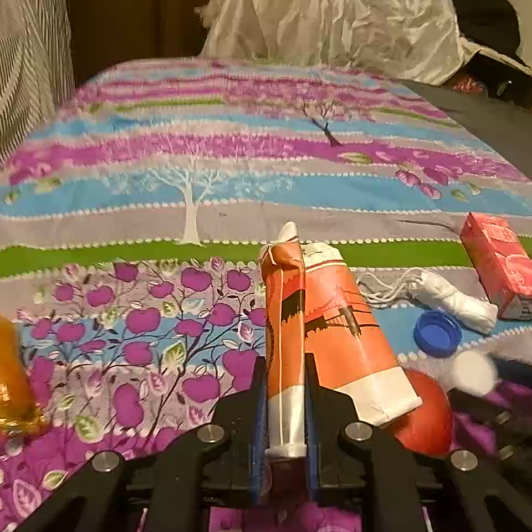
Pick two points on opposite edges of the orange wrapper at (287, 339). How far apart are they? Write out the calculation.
Actual span ≈ 1.4 cm
Opposite edges: (265, 341), (303, 339)
Apparent span = sqrt((303 - 265)^2 + (341 - 339)^2) = 38 px
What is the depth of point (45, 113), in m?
0.95
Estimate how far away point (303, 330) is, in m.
0.12
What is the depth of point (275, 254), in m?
0.14
